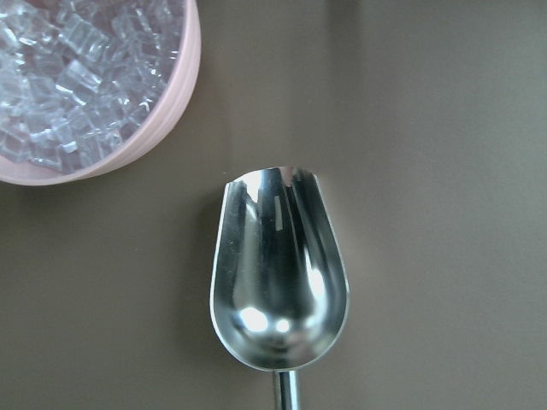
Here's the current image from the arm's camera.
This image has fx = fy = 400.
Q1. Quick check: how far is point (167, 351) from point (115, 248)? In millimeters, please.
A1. 92

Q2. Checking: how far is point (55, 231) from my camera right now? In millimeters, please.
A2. 325

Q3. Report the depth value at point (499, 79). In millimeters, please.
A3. 299

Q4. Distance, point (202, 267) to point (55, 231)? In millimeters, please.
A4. 128

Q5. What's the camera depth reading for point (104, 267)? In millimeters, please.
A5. 319

